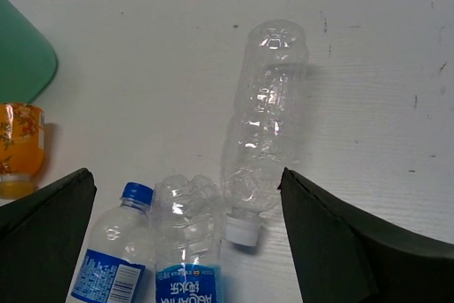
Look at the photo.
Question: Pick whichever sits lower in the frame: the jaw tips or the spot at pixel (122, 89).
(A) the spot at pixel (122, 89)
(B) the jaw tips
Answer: B

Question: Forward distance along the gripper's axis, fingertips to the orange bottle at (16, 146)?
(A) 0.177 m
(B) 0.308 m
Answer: A

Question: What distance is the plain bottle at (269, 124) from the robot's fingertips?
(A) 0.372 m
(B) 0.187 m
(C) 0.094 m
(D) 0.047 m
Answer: B

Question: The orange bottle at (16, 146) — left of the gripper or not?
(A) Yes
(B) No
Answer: A

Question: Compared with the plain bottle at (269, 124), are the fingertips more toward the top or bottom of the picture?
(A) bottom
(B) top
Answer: A

